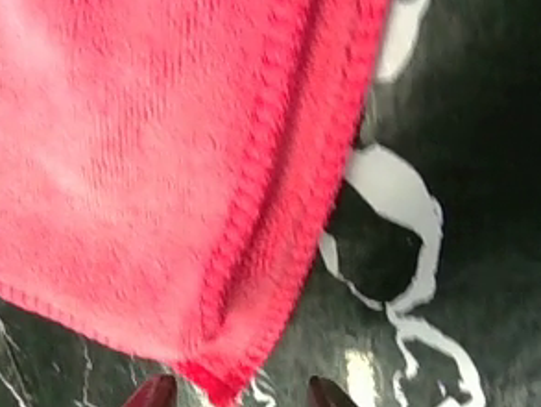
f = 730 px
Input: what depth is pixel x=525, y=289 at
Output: 133 mm
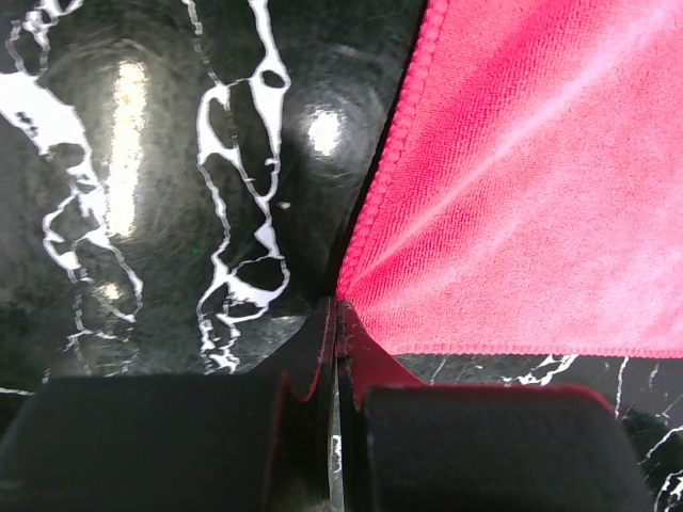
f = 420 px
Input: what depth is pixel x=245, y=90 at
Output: 119 mm
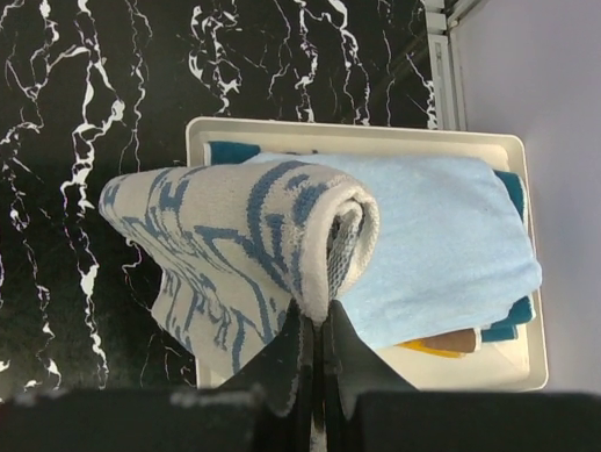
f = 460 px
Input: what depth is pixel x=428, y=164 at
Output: 446 mm
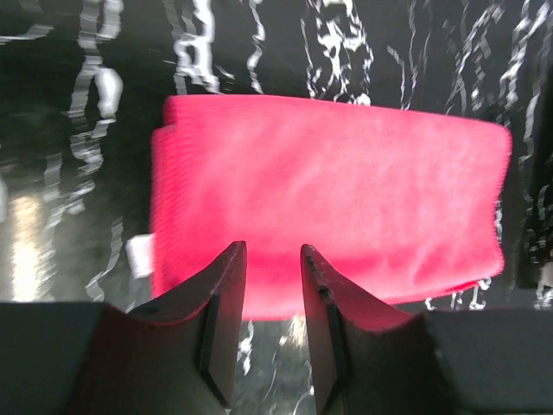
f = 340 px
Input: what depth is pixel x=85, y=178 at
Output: 194 mm
